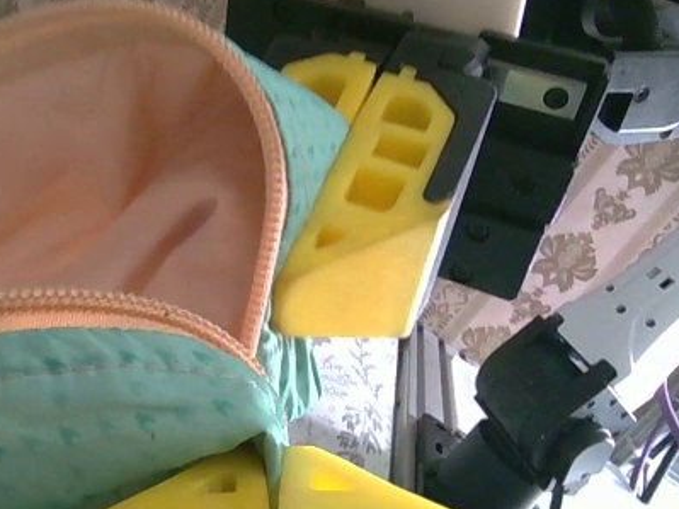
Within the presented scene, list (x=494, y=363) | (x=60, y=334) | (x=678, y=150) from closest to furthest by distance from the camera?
(x=60, y=334), (x=494, y=363), (x=678, y=150)

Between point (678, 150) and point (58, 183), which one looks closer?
point (58, 183)

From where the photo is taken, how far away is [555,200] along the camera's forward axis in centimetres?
18.2

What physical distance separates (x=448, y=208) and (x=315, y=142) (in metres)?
0.03

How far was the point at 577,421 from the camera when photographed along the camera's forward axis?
42.0 cm

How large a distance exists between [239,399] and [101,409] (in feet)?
0.06

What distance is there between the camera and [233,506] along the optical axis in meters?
0.07

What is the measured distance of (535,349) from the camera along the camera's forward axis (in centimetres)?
44.8

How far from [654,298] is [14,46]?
40.2 centimetres

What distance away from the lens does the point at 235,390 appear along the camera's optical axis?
0.273 feet

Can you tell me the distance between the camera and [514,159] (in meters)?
0.18

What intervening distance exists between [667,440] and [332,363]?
0.43m

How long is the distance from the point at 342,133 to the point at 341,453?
36.6cm

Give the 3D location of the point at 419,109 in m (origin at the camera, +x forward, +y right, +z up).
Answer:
(0.148, 0.017, 0.032)

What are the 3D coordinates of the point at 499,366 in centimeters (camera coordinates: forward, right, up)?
(45.3, 10.5, -7.4)

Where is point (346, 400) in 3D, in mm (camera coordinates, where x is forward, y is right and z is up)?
(534, 4, -116)

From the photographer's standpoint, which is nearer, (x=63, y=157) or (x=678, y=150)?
(x=63, y=157)

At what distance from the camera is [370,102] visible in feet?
0.48

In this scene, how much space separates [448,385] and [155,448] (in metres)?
0.64

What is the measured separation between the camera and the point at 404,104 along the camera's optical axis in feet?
0.49

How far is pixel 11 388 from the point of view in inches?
2.99

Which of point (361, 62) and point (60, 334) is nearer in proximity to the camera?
point (60, 334)

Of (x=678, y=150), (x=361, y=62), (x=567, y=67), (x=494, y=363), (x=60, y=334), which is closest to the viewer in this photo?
(x=60, y=334)
